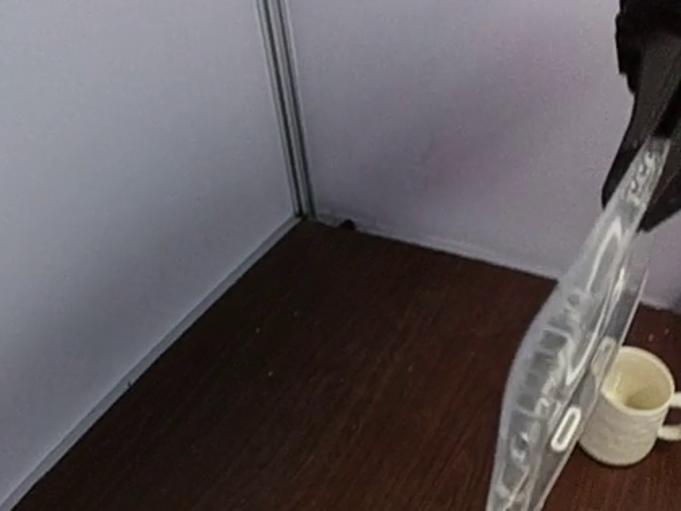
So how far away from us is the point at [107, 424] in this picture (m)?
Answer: The depth is 0.614 m.
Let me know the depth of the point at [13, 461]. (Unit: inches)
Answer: 21.2 in from the camera.
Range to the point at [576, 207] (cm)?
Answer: Around 75.2 cm.
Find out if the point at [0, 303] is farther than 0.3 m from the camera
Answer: yep
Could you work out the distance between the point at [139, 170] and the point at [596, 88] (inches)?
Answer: It comes to 23.7 in.
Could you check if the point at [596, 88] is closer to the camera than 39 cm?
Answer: nope
